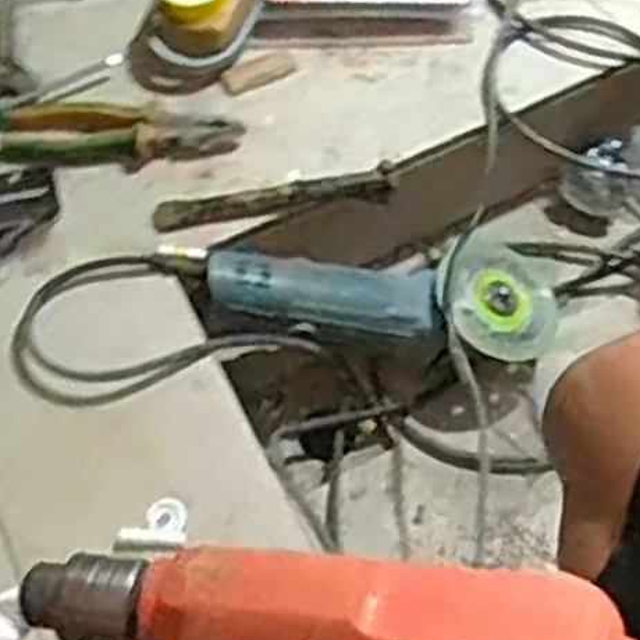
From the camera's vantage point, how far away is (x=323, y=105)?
0.880 m

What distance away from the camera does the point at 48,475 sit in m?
0.750

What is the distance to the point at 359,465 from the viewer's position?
33.93 inches

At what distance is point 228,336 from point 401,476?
178 mm

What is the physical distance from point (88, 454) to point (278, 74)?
13.65 inches

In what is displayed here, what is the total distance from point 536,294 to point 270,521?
0.281 m

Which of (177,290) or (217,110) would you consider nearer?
(177,290)

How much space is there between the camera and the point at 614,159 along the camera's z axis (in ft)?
3.078

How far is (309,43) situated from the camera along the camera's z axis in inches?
35.69

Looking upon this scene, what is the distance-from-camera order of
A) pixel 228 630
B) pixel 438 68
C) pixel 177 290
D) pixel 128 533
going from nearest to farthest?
pixel 228 630 → pixel 128 533 → pixel 177 290 → pixel 438 68

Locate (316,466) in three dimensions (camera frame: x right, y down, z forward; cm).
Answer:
(-0.2, 11.3, 86.9)

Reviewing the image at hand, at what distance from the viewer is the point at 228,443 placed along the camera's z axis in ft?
2.477

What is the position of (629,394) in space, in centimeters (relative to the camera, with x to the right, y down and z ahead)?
(15.7, 3.7, 55.4)

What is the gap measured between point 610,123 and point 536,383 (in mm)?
248

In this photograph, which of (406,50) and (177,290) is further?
(406,50)

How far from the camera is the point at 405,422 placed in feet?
2.855

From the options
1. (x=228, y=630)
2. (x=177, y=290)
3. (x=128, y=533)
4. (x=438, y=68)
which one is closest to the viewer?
(x=228, y=630)

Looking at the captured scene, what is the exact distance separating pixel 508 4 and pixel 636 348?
1.479 feet

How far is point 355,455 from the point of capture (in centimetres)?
86.7

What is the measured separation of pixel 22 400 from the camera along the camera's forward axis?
772mm

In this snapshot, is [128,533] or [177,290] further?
[177,290]

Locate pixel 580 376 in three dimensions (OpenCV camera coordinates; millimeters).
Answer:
(138, 30, 580)

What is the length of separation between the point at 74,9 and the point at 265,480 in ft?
1.574
